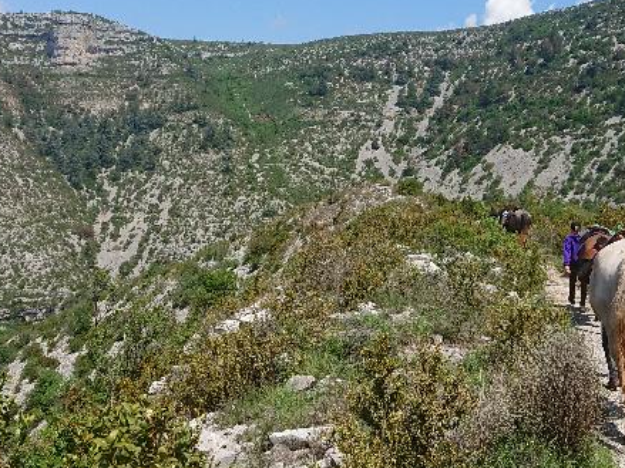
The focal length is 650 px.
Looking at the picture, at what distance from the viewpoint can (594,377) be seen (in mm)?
8137

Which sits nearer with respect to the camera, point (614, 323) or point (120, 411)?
point (120, 411)

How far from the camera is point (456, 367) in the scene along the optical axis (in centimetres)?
987

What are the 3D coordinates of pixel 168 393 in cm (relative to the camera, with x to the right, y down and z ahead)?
(-244, 269, 1122)

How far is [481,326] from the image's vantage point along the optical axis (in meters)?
11.5

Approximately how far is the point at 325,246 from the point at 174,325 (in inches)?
267

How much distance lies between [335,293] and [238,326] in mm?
2354

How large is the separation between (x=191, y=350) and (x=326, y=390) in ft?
18.6

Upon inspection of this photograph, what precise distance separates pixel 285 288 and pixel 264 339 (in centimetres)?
507

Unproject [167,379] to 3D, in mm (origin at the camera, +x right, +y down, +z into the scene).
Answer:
(-2703, 2692, 12297)

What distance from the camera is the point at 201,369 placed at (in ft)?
36.5

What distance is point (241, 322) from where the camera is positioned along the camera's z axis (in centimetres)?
1318

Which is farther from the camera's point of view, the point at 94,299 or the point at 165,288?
the point at 94,299

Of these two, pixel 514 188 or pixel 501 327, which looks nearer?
pixel 501 327

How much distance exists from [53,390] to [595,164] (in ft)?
198

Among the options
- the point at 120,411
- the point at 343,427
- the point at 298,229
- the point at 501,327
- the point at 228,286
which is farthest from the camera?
the point at 298,229

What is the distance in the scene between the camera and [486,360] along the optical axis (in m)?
10.0

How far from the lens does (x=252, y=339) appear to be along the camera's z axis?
452 inches

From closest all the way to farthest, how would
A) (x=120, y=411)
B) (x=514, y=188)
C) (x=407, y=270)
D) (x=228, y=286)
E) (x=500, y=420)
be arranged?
1. (x=120, y=411)
2. (x=500, y=420)
3. (x=407, y=270)
4. (x=228, y=286)
5. (x=514, y=188)

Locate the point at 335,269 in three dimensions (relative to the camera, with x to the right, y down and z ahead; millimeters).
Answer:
(578, 882, 16324)

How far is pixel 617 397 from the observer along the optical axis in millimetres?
9548

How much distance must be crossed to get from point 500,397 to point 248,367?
4.34m

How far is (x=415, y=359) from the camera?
9.12 m
